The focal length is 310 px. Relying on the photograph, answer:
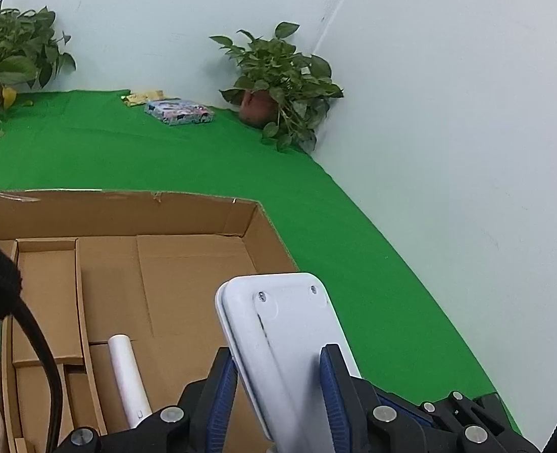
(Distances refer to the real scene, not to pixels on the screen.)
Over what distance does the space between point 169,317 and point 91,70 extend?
3.220 ft

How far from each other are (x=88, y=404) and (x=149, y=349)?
96mm

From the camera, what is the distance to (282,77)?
3.022 ft

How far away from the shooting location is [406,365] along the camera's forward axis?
44.2 cm

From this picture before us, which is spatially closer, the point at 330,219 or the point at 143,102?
the point at 330,219

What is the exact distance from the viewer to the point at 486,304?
0.56 m

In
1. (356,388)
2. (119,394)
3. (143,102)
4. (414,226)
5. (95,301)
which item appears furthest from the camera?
(143,102)

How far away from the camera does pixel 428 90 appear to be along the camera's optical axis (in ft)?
2.32

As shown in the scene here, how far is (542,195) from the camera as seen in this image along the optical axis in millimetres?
467

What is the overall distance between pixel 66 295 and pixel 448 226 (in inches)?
29.04

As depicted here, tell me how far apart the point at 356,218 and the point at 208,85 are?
754 millimetres

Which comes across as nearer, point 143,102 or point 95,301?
point 95,301

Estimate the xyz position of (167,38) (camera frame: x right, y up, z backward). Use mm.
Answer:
(-380, 674, -901)

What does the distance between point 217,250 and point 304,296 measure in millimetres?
340

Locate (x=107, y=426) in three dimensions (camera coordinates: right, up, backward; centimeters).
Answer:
(-16.2, -17.8, -21.2)

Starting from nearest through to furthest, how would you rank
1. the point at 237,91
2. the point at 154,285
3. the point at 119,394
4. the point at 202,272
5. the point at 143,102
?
the point at 119,394 → the point at 154,285 → the point at 202,272 → the point at 143,102 → the point at 237,91

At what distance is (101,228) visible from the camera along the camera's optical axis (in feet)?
1.27

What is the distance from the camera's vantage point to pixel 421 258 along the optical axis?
2.345 feet

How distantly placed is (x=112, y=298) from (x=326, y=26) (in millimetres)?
1212

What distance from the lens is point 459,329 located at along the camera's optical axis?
60.1cm

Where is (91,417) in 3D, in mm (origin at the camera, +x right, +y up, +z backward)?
(-177, -169, -210)

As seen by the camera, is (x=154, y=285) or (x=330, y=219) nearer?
(x=154, y=285)

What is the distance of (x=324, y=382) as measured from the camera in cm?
10.2
